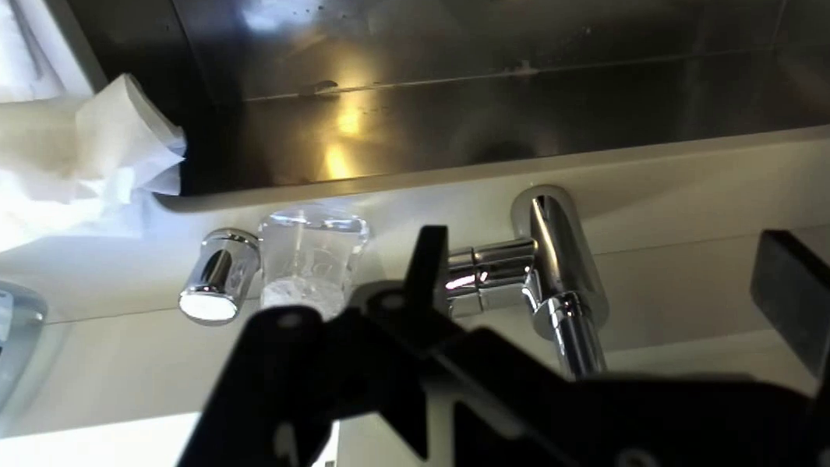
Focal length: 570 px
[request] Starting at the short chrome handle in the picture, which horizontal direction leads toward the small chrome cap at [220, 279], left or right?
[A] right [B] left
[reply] B
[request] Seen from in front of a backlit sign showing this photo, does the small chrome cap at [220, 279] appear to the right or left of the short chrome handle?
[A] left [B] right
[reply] A
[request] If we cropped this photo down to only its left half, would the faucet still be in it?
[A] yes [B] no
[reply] B
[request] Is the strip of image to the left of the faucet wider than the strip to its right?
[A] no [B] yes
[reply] B
